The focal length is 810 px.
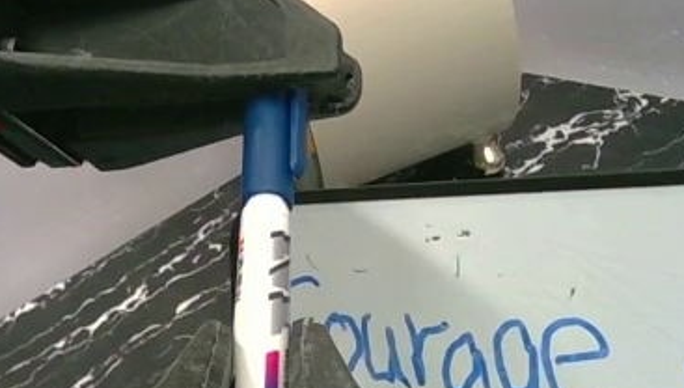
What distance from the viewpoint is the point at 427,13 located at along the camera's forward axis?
1.862 ft

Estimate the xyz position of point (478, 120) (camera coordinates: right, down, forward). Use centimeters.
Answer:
(10.4, -5.6, 63.3)

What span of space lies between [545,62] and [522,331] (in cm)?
60.9

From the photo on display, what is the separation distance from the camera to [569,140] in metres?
0.698

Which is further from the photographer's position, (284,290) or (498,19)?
(498,19)

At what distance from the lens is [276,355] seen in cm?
13.1

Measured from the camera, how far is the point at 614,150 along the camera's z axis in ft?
2.171

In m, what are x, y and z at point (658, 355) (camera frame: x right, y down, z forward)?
(0.101, 0.052, 0.259)

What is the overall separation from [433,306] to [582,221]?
0.202 ft

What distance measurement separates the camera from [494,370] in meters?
0.285

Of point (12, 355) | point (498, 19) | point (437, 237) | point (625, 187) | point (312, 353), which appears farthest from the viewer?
point (12, 355)

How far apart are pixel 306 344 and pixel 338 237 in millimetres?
192

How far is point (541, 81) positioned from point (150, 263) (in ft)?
1.370

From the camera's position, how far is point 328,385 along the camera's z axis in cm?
10.8

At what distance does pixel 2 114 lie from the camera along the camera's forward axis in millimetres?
189

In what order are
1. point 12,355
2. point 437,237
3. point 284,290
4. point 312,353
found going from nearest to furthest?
point 312,353
point 284,290
point 437,237
point 12,355

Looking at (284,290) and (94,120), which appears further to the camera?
(94,120)

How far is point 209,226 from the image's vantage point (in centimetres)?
73.5

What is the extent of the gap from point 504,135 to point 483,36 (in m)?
0.164

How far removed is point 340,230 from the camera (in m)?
0.316

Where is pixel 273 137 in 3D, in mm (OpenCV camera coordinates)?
(-15, -12, 173)

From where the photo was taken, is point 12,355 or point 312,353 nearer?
point 312,353

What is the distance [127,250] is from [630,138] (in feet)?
1.475
